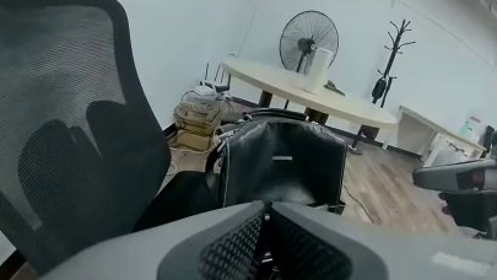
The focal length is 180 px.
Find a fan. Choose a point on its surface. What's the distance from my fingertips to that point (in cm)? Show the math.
Where the fingertips would meet: pixel (276, 203), depth ≈ 11.0 cm
Fan: pixel (309, 31), depth ≈ 185.9 cm
Forward = object depth - fingertip depth = 185.9 - 11.0 = 174.9 cm
Right of the fingertips ≈ 48.7 cm
Down from the fingertips ≈ -99.8 cm
Straight-line distance = sqrt(forward^2 + right^2 + down^2) = sqrt(174.9^2 + 48.7^2 + (-99.8)^2) = 207.2 cm
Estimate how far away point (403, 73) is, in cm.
215.9
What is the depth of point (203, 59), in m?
1.568
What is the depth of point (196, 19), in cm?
122.9
